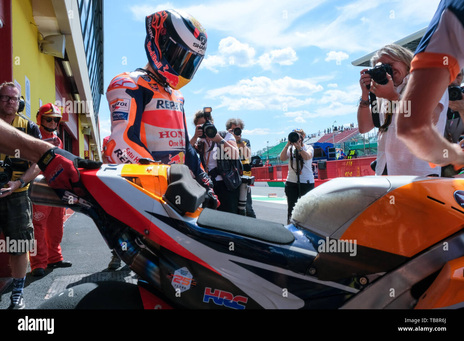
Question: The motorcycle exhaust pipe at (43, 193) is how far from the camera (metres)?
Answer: 1.33 m

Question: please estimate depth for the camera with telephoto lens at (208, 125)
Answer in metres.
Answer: 2.74 m

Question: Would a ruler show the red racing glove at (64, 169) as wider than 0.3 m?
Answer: No

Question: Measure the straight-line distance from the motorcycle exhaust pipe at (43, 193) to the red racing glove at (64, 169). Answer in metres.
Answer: 0.12 m

